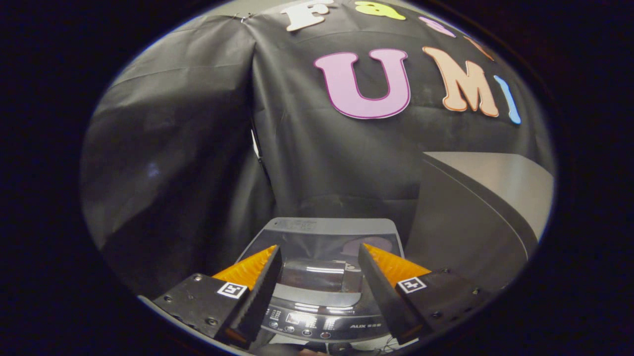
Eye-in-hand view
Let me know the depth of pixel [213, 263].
I'd say 26.5 cm.
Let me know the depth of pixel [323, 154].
I'd say 29.8 cm.
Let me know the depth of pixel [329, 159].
I'd say 29.9 cm.
